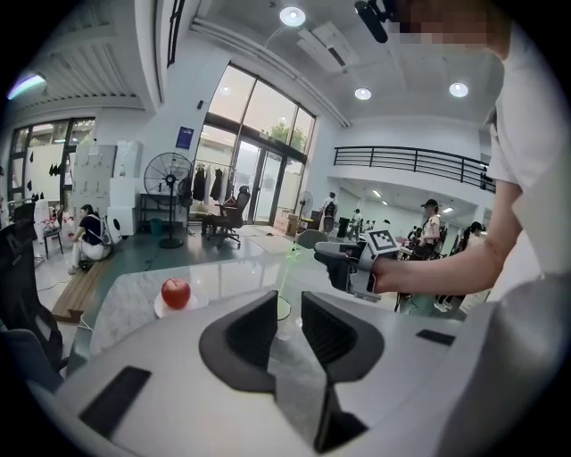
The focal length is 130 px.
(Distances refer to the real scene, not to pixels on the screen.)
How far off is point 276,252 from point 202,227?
1.61 m

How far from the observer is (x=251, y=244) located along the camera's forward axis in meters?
2.71

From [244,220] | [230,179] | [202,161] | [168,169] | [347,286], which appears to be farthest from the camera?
[244,220]

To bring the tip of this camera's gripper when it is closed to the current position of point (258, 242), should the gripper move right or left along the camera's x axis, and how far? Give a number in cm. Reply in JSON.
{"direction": "left", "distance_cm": 64.9}

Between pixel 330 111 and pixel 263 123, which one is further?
pixel 330 111

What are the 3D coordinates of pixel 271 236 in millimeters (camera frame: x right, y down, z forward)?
(-415, 269, 3434)

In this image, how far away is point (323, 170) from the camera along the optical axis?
16.449 ft

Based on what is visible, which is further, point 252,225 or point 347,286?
point 252,225

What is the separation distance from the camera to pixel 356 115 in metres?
4.21

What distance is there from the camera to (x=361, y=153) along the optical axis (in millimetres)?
4388

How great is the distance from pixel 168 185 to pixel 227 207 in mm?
1062

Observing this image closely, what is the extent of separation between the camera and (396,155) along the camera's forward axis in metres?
3.49

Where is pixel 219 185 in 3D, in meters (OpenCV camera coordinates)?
(-1.525, -0.919, 2.736)

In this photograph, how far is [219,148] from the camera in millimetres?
2814

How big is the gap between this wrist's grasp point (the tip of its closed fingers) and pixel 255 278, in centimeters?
46.3

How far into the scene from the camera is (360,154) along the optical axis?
4.42 meters

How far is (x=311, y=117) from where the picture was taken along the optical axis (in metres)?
4.26

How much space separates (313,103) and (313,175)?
2.60 metres

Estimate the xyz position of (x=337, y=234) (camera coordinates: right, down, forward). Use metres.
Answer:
(2.355, 0.367, 6.147)

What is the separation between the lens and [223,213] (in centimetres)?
259.4

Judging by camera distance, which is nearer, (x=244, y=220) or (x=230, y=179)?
(x=230, y=179)

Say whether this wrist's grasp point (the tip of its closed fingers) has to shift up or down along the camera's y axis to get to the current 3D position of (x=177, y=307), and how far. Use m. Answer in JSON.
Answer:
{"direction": "down", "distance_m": 0.149}

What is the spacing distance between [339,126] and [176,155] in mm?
6087

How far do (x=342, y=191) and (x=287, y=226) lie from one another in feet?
12.32

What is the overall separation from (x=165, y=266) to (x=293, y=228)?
3.33m

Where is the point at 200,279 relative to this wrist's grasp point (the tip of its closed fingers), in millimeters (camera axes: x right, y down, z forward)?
(-315, 134, 298)

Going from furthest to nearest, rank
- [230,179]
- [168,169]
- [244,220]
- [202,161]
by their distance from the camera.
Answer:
[244,220], [230,179], [202,161], [168,169]
